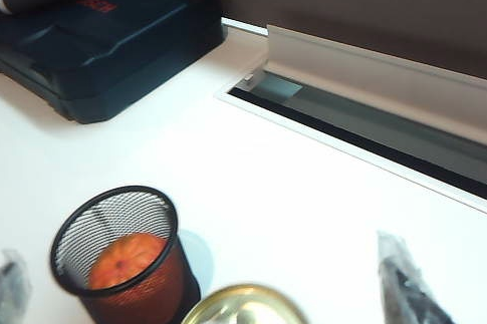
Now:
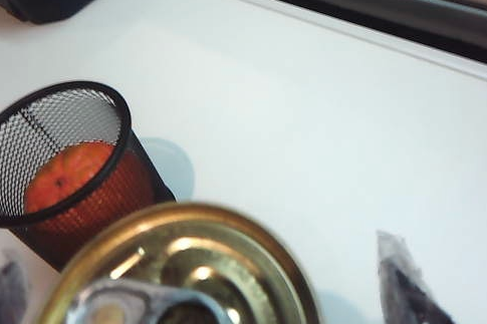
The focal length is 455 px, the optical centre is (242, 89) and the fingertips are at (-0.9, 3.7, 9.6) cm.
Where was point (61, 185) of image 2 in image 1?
[120, 267]
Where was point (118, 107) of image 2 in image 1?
[167, 208]
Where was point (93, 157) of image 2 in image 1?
[144, 246]
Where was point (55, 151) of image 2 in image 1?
[112, 238]
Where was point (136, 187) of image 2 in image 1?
[173, 272]
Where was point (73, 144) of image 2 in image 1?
[127, 234]
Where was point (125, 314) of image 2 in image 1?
out of view
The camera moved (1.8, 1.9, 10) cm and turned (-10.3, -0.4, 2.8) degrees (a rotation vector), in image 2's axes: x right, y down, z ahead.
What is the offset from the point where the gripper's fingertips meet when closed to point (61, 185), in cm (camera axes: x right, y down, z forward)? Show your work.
In image 1: (120, 267)
Lens distortion: small
With the camera's turn undone = (120, 267) rotated by (10.3, 0.4, -2.8) degrees = (136, 183)
Disparity in x = 136 - 61 = 75 px
Pixels from centre = 136 - 242 = -106 px
Depth = (focal length × move right - pixels from centre × move ahead) / disparity = (455 × 1.8 - (-106) × 10) / 75 = (819 - (-1060)) / 75 = 1879 / 75 = 25.1 cm
Right of the camera = (x - centre x) × depth / focal length = (61 - 242) × 25.1 / 455 = -10.0 cm
Down from the camera = (y - centre y) × depth / focal length = (185 - 89) × 25.1 / 455 = 5.3 cm
From the fingertips = (right, down, depth) - fingertips = (-10.0, 5.3, 25.1) - (-0.9, 3.7, 9.6) = (-9.1, 1.6, 15.5) cm
Would the fingertips close on that exact spot? no
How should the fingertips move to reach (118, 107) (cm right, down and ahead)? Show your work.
In image 1: (167, 208)
Lens distortion: small
With the camera's turn undone = (167, 208) rotated by (10.3, 0.4, -2.8) degrees = (176, 127)
Disparity in x = 176 - 118 = 58 px
Pixels from centre = 176 - 242 = -66 px
Depth = (focal length × move right - pixels from centre × move ahead) / disparity = (455 × 1.8 - (-66) × 10) / 58 = (819 - (-660)) / 58 = 1479 / 58 = 25.5 cm
Right of the camera = (x - centre x) × depth / focal length = (118 - 242) × 25.5 / 455 = -6.9 cm
Down from the camera = (y - centre y) × depth / focal length = (107 - 89) × 25.5 / 455 = 1.0 cm
From the fingertips = (right, down, depth) - fingertips = (-6.9, 1.0, 25.5) - (-0.9, 3.7, 9.6) = (-6.0, -2.7, 15.9) cm
Would the fingertips close on that exact spot? no
